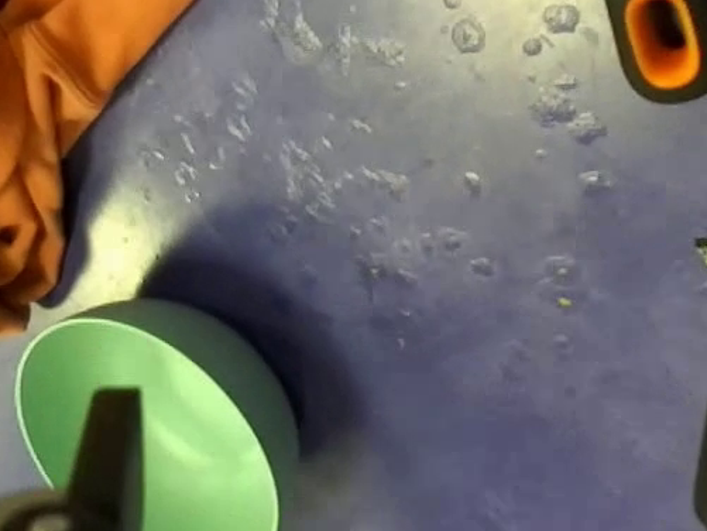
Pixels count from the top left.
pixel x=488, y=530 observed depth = 54.2cm
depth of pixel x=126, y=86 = 51.4cm
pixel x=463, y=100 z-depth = 44.5cm
